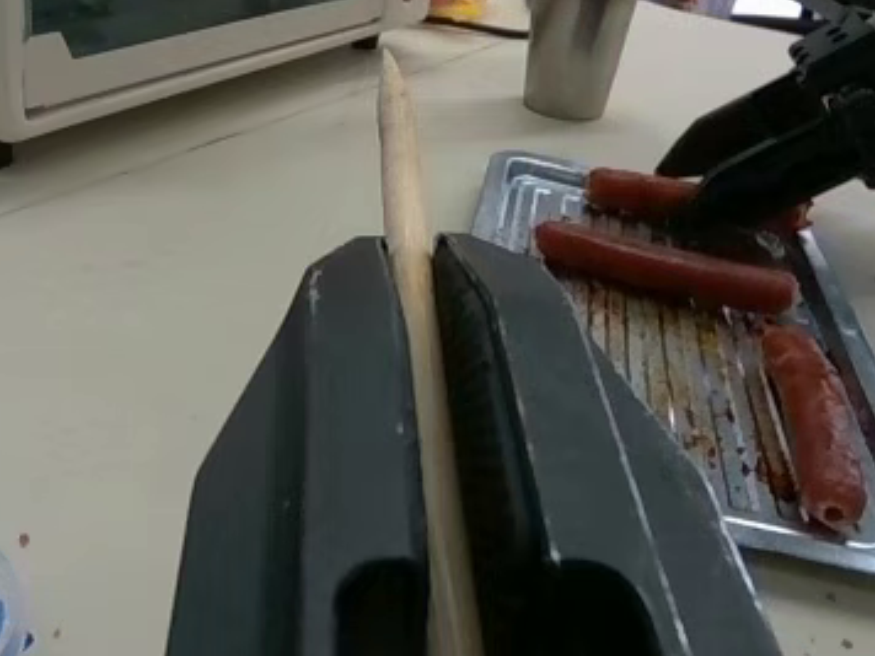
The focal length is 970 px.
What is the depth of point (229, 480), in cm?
6.8
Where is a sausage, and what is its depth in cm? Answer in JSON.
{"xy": [603, 256], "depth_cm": 36.3}
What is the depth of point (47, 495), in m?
0.24
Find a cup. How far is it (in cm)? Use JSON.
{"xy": [581, 8], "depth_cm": 54.1}
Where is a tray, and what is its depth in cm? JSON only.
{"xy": [691, 359], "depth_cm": 32.0}
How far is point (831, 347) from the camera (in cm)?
32.9
